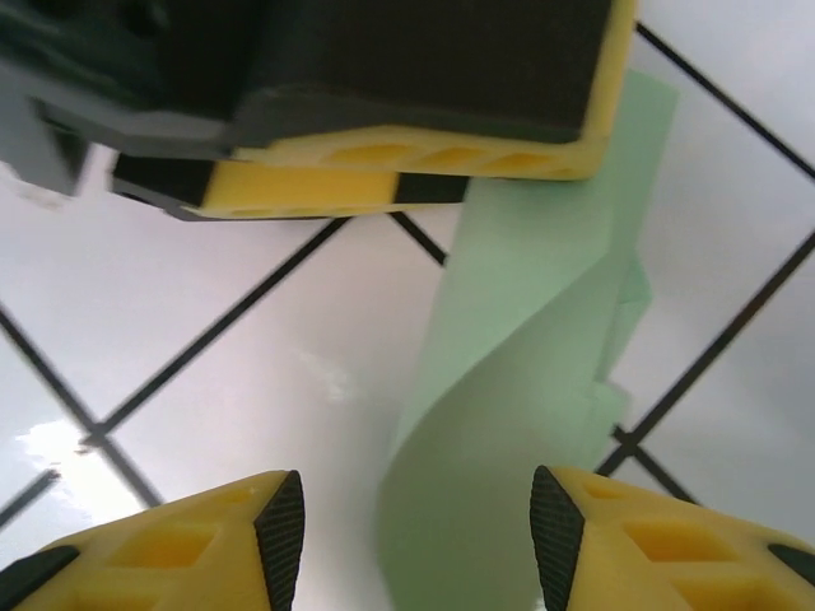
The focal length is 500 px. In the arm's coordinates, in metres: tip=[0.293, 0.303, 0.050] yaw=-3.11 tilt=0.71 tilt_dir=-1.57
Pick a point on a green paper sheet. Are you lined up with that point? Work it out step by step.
Green paper sheet: pixel (462, 425)
Spot straight below the gripper: (413, 480)
Offset right in the picture ≈ 0.013 m
Offset up in the picture ≈ 0.015 m
Picture right, in the arm's axes = (cos(yaw), sin(yaw)) = (cos(-3.11), sin(-3.11)) = (-1.000, -0.032)
Picture up, in the arm's axes = (-sin(yaw), cos(yaw)) = (0.032, -1.000)
Move = offset right · picture right + offset up · picture up = 0.013 · (-1.000, -0.032) + 0.015 · (0.032, -1.000) = (-0.013, -0.015) m
New position = tip + move = (0.293, 0.303) + (-0.013, -0.015) = (0.280, 0.288) m
Length of the move = √((-0.013)² + (-0.015)²) = 0.01985 m
Lined up (within 0.02 m)? 0.01985 < 0.02, so yes
